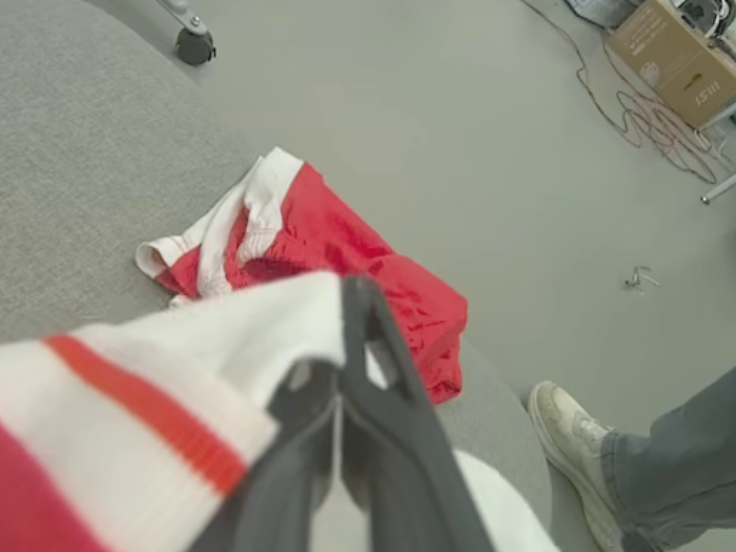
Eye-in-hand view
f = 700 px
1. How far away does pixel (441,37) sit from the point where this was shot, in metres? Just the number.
1.839
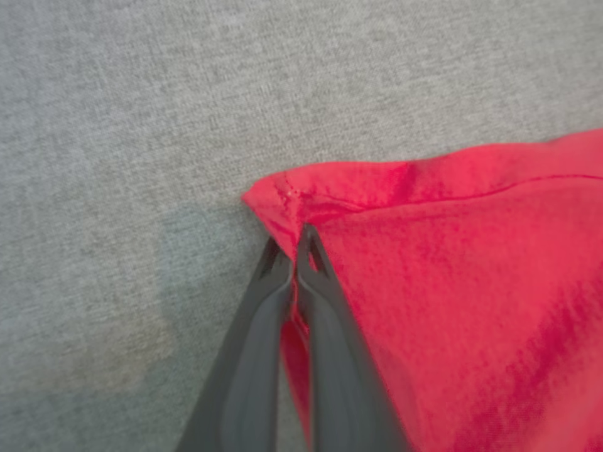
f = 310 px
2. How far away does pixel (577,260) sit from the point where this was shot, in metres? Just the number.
0.106
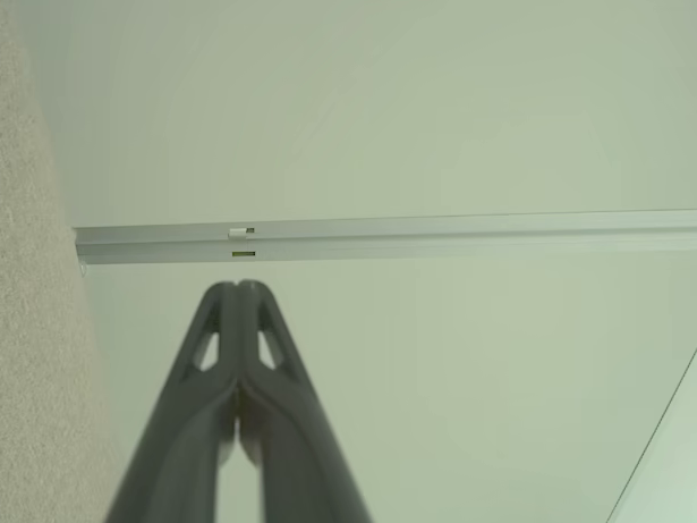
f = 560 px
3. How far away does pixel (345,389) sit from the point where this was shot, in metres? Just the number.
0.876
